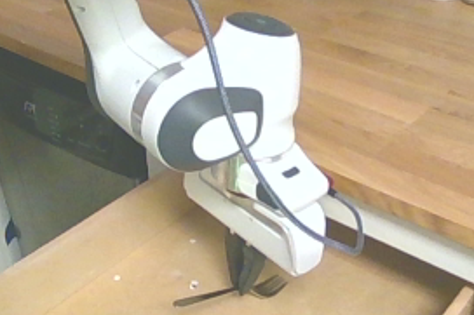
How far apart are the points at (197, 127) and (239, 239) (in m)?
0.230
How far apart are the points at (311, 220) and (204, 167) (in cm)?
13.6
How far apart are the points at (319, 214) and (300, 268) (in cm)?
5.9
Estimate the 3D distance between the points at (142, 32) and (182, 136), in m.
0.136
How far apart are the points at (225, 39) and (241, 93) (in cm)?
5.6
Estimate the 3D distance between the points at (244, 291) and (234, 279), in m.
0.019
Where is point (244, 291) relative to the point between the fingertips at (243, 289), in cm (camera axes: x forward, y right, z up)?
-1.6, 0.2, 0.1
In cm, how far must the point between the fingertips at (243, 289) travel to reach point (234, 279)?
2.2
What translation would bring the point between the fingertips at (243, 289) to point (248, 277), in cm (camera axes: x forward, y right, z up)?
-3.2, 0.6, 2.1
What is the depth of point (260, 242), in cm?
74.0
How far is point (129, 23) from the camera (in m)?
0.652
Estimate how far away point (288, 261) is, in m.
0.712
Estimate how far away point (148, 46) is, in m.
0.666
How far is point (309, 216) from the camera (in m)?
0.691
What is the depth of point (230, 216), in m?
0.769
